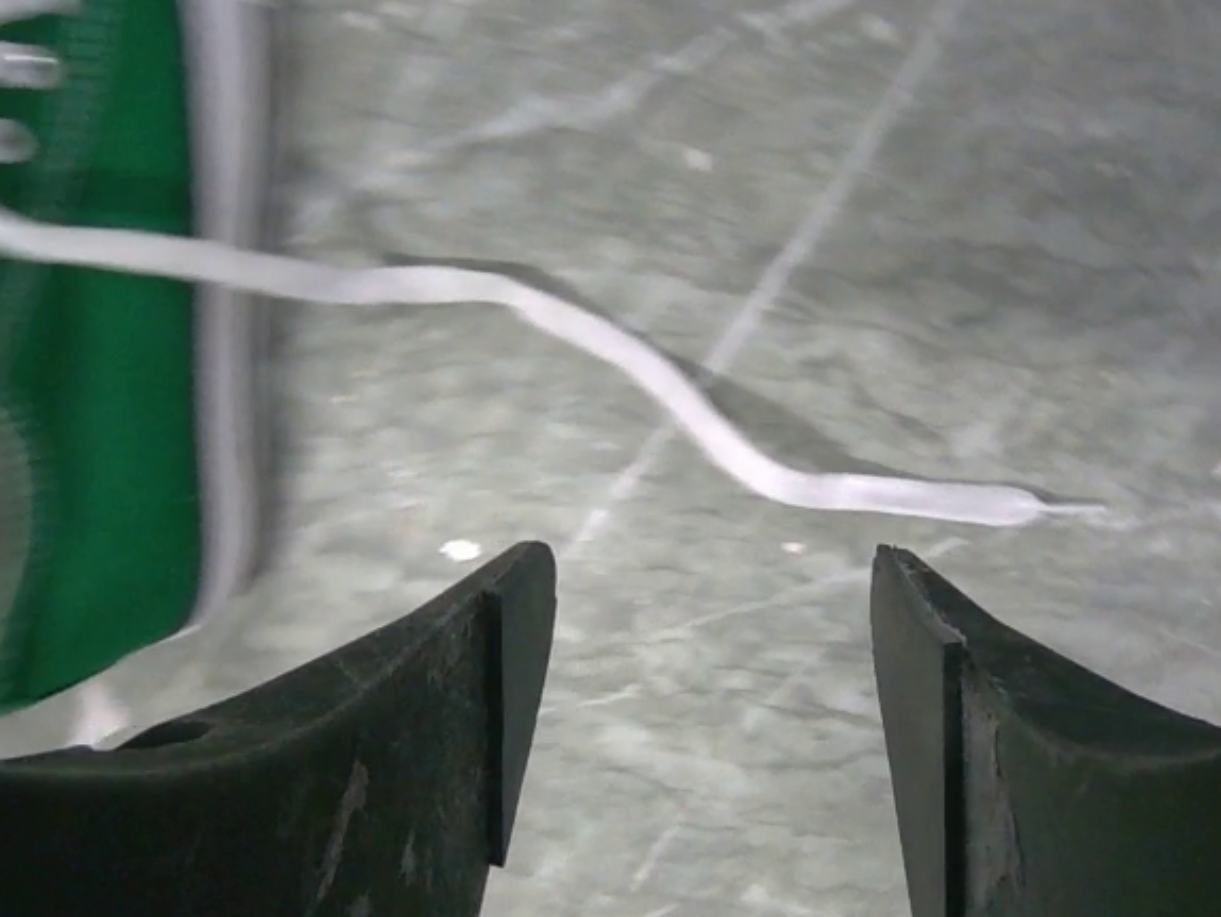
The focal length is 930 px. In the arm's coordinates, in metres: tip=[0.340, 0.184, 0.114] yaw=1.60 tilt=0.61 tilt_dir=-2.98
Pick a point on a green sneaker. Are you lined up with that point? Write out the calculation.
Green sneaker: at (49, 88)
Spot straight below the gripper: (764, 417)
Gap right in the picture ~ -0.161 m
Gap up in the picture ~ 0.083 m
Picture right, in the arm's axes = (cos(yaw), sin(yaw)) = (cos(1.60), sin(1.60)) = (-0.029, 1.000)
Picture up, in the arm's axes = (-sin(yaw), cos(yaw)) = (-1.000, -0.029)
Move = gap right * picture right + gap up * picture up = -0.161 * (-0.029, 1.000) + 0.083 * (-1.000, -0.029) = (-0.078, -0.163) m
Target = tip + move = (0.340, 0.184) + (-0.078, -0.163) = (0.262, 0.021) m
Length of the move = sqrt((-0.078)**2 + (-0.163)**2) = 0.181 m
Lined up (within 0.02 m)? 0.181 >= 0.02, so no
